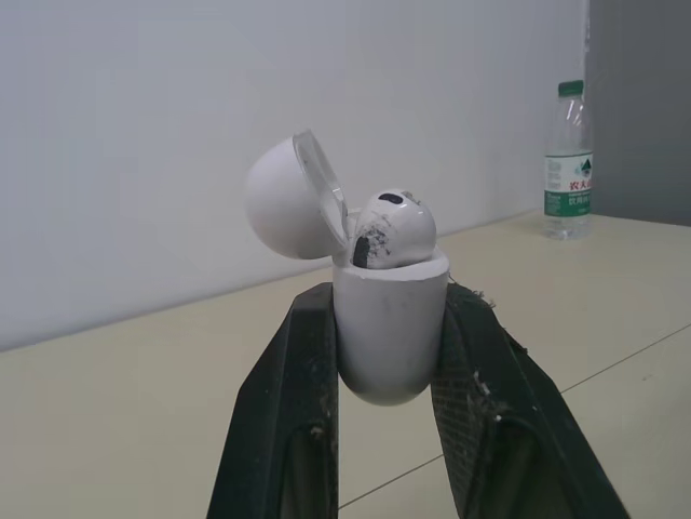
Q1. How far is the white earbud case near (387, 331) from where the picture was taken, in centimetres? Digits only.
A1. 7.2

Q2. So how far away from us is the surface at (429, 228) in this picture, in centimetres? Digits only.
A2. 7.5

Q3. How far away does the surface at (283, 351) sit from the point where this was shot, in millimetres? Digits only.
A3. 69

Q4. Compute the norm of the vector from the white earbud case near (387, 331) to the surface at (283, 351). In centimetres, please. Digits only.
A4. 1.8

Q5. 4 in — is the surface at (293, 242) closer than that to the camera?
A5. Yes.

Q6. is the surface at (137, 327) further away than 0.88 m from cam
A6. No.

